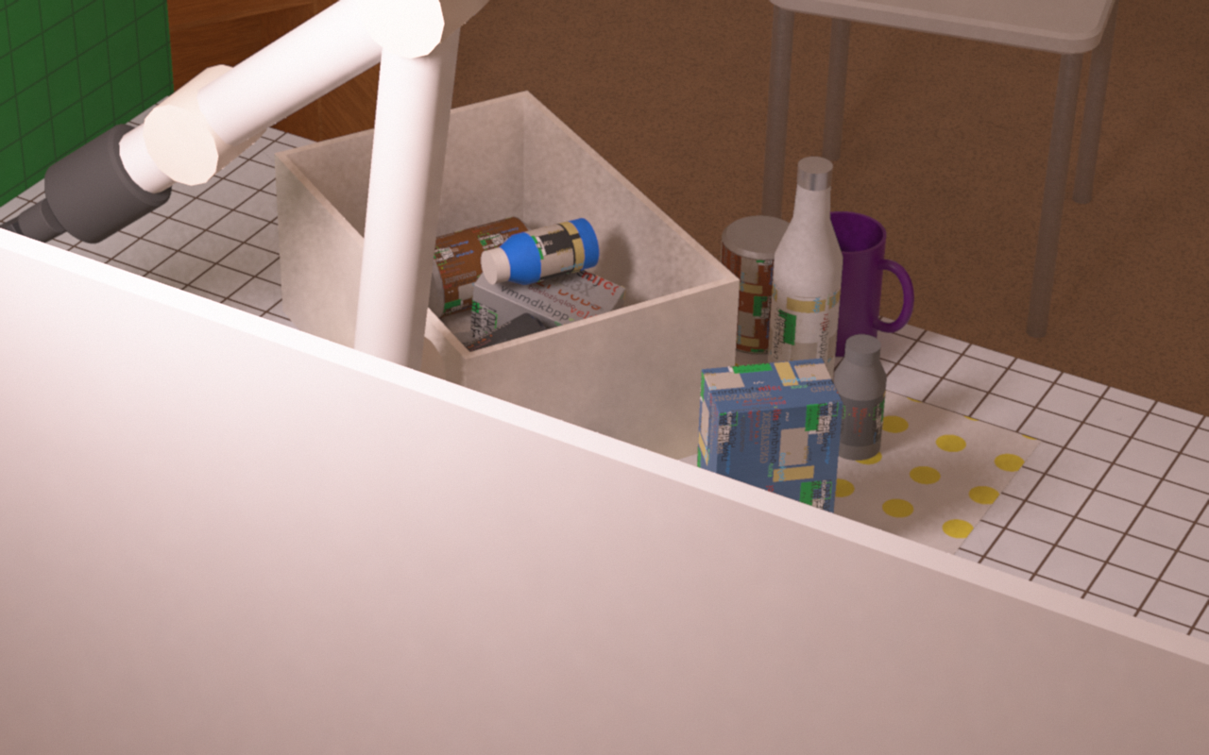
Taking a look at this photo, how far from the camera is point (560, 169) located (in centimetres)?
254.9

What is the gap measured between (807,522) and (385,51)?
508mm

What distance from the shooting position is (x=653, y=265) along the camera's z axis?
2433mm

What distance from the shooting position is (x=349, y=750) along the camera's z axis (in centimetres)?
205.7

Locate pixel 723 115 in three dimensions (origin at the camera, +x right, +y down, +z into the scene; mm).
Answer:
(185, -405, 4223)

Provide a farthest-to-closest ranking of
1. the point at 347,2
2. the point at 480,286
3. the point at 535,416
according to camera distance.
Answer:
the point at 480,286, the point at 347,2, the point at 535,416

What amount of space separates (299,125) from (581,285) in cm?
164.9

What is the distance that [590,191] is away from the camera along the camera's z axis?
2.505m

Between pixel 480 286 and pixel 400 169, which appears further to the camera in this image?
pixel 480 286

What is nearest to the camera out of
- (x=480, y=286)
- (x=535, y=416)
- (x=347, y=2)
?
(x=535, y=416)

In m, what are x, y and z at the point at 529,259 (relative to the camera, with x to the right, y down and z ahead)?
(-0.065, -0.103, 2.380)

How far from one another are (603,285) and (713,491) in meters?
0.703

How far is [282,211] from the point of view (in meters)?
2.499

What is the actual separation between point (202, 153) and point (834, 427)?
548 mm

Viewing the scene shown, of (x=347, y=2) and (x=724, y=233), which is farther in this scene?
(x=724, y=233)

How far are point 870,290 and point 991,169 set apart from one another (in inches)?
65.19

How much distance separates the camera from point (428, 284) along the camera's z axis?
211.3cm

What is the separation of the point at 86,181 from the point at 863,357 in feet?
2.194

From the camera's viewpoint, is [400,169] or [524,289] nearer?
[400,169]

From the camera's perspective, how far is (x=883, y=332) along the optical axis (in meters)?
2.564

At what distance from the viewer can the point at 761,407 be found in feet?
7.114

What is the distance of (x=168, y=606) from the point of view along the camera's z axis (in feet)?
6.829

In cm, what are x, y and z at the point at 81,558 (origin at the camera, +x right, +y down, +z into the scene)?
(-40.3, 13.9, 210.6)
